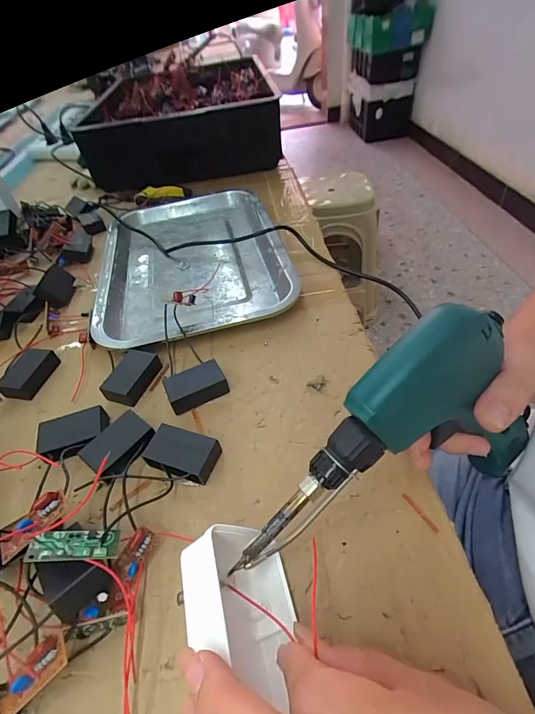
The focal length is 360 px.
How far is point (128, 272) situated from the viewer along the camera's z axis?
451 millimetres

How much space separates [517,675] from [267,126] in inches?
26.92

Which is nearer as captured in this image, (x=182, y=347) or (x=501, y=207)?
(x=182, y=347)

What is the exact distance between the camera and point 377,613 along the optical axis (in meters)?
0.192

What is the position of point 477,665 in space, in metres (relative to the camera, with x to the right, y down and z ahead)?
(0.100, 0.147, 0.173)

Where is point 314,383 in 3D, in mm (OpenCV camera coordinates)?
(39, 22, 298)

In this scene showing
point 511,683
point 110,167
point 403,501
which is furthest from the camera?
point 110,167

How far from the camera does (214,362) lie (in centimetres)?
31.1

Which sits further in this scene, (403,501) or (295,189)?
(295,189)

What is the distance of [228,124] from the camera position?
561mm

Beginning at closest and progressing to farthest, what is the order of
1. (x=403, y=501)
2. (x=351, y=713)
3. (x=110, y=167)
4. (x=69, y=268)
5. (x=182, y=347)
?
(x=351, y=713) → (x=403, y=501) → (x=182, y=347) → (x=69, y=268) → (x=110, y=167)

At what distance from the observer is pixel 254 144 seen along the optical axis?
1.977 feet

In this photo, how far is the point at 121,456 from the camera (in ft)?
0.851

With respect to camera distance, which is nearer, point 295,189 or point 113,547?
point 113,547

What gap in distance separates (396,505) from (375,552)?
0.105ft

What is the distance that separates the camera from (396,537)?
0.216 meters

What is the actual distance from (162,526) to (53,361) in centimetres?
20.3

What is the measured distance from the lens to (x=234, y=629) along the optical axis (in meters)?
0.187

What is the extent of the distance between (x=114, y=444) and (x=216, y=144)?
1.704 ft

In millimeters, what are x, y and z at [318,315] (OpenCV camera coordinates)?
(50, -40, 357)

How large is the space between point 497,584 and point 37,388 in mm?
411

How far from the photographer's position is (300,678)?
12.8cm

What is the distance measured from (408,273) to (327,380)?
1.693 metres
